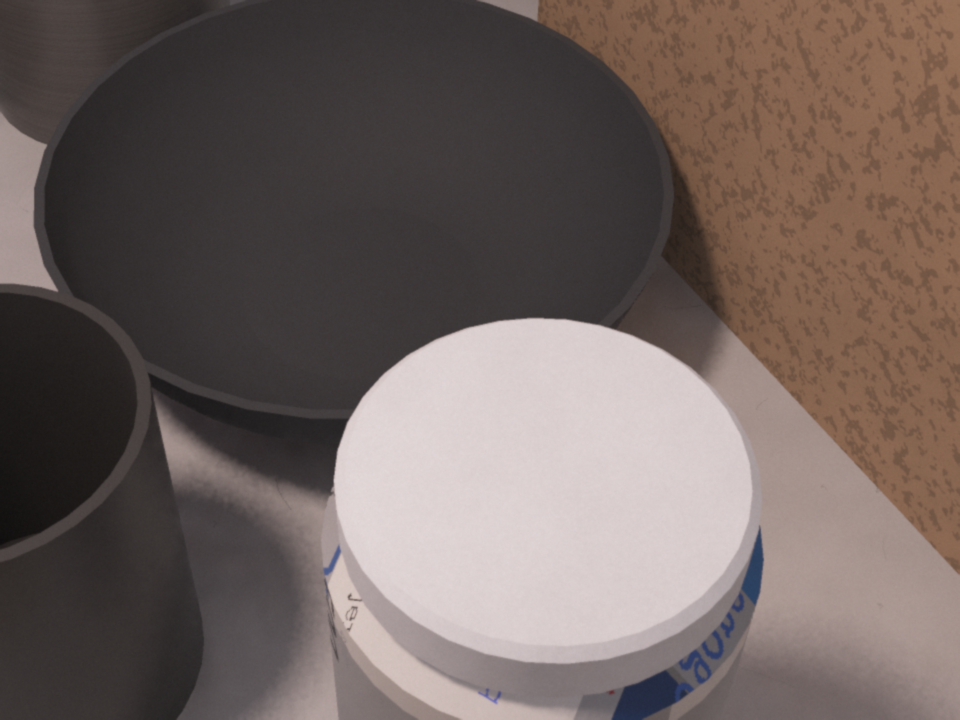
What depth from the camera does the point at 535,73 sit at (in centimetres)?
50.6

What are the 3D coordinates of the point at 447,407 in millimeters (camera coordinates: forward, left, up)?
(271, 6, -9)

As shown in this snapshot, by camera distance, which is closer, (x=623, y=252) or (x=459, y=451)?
(x=459, y=451)

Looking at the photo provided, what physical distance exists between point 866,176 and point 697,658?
0.181 m

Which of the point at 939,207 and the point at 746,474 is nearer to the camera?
the point at 746,474

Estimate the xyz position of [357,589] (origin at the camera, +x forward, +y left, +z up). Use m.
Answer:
(0.260, 0.021, -0.039)

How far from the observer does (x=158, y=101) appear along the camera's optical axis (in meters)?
0.496

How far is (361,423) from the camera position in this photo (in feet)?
0.881

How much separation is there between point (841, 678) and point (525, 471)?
180 mm

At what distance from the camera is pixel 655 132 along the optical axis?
467mm

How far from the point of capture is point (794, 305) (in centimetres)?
44.8

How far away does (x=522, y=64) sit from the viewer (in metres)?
0.509

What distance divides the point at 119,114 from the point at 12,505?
140 mm

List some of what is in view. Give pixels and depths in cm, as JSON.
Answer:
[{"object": "bowl", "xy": [346, 197], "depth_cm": 51.7}]

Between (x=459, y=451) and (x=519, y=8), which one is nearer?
(x=459, y=451)

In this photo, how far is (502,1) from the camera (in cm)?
60.1

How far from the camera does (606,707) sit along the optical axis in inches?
9.92

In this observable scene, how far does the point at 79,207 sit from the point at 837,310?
229 millimetres
